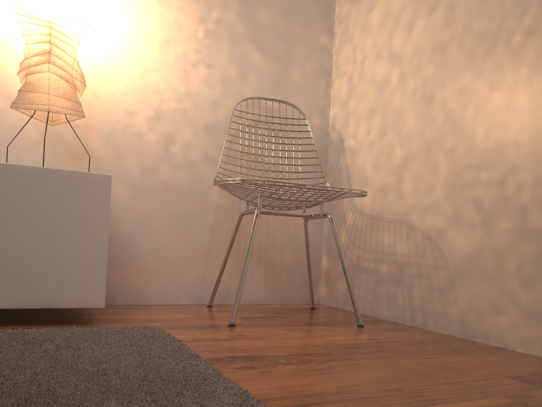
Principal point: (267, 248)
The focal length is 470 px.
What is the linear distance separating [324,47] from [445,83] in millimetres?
803

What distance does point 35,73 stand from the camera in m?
1.44

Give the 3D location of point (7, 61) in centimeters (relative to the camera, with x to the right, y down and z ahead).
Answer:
(-91, -66, 164)

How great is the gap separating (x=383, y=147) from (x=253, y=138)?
1.75 feet

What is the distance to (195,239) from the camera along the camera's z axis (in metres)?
1.95

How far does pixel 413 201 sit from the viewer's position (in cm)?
170

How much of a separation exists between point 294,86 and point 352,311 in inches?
41.3

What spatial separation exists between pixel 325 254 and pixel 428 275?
657mm

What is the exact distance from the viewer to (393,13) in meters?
1.85

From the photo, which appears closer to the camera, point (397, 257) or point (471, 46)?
point (471, 46)

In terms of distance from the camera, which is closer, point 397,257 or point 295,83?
point 397,257

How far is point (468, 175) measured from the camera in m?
1.49

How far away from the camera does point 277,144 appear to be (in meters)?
2.11

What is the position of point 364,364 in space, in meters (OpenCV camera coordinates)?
(0.22, 0.26, 1.06)

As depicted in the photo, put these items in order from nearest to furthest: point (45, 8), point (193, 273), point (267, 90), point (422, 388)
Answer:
point (422, 388), point (45, 8), point (193, 273), point (267, 90)

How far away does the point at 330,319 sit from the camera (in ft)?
5.70

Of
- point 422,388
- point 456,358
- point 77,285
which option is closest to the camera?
point 422,388

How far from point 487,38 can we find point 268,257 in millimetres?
1168

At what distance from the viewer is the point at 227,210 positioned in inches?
79.2

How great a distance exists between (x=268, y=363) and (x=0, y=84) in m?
1.39

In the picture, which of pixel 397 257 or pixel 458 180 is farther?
pixel 397 257

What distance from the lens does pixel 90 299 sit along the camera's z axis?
1.35 meters

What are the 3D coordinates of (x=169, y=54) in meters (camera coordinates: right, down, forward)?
(-0.40, -0.78, 1.89)
